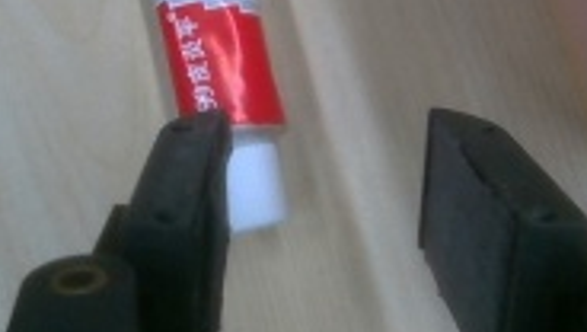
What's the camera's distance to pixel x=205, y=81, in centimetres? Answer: 13.2
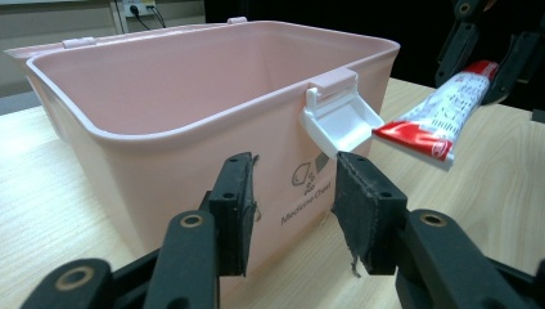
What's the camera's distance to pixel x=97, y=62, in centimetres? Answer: 20.1
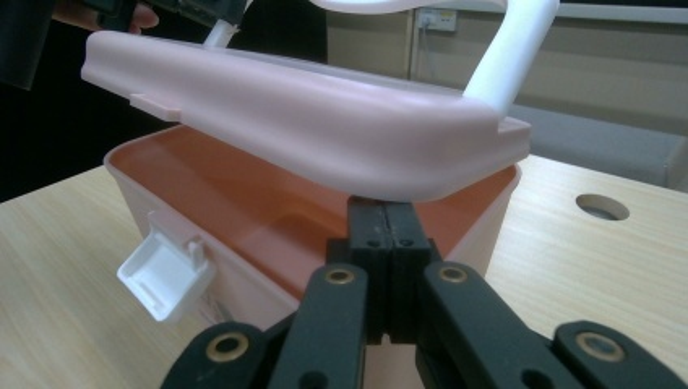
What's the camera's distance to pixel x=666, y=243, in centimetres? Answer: 32.7
